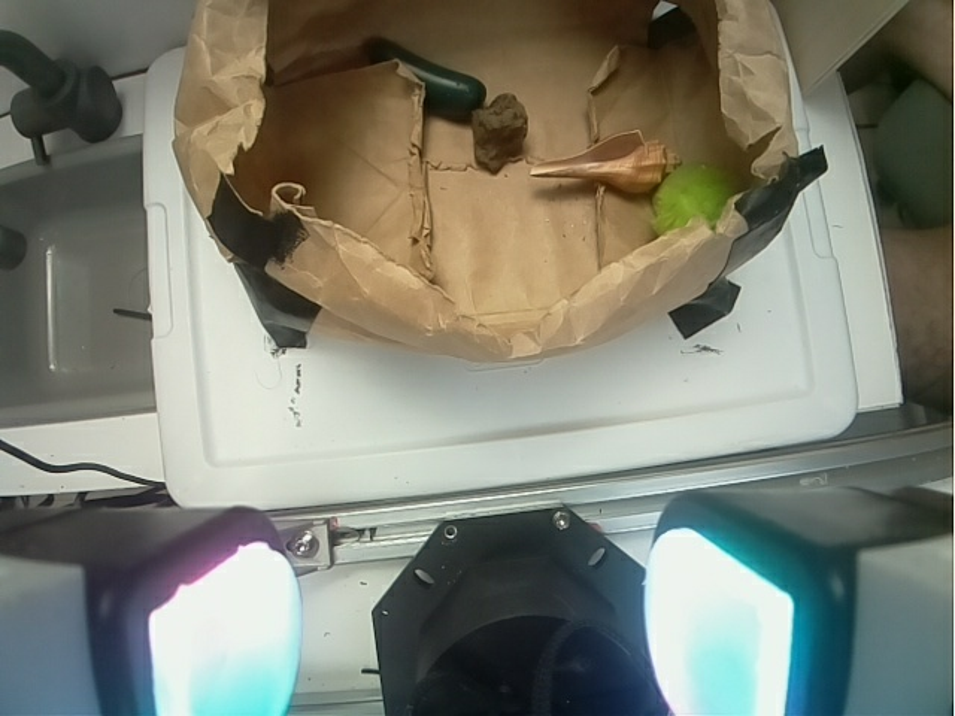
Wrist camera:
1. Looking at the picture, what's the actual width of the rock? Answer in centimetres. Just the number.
3.0
